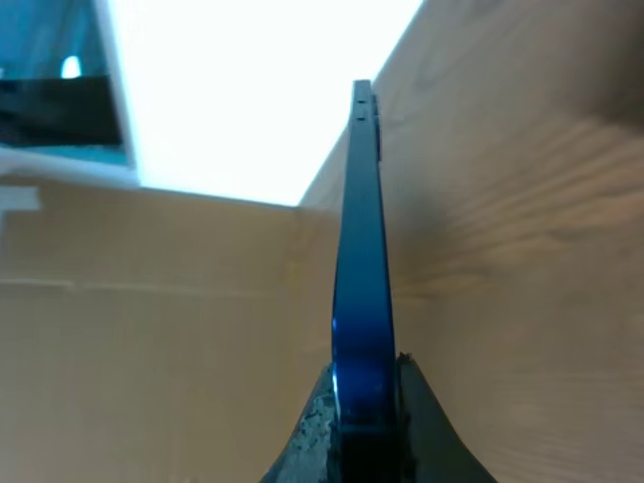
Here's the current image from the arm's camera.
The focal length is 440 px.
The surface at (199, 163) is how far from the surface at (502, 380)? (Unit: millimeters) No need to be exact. 717
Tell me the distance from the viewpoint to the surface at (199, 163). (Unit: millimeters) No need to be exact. 867
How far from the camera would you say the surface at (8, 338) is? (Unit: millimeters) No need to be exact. 799
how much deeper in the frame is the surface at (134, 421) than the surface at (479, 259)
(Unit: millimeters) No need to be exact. 467
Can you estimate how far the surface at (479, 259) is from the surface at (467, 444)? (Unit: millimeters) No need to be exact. 147
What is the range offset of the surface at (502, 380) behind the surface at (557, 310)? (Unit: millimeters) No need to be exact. 44
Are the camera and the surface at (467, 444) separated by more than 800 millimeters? no
